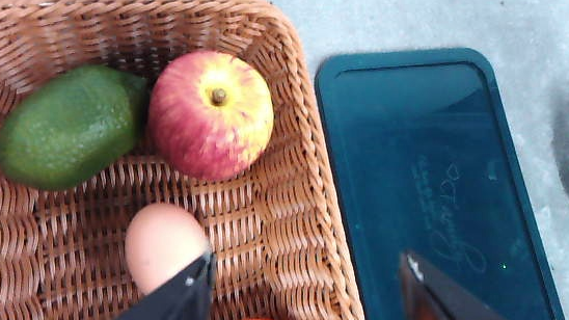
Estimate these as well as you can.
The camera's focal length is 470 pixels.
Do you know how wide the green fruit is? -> My estimate is 5.2 centimeters.
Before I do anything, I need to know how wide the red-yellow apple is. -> roughly 6.5 centimeters
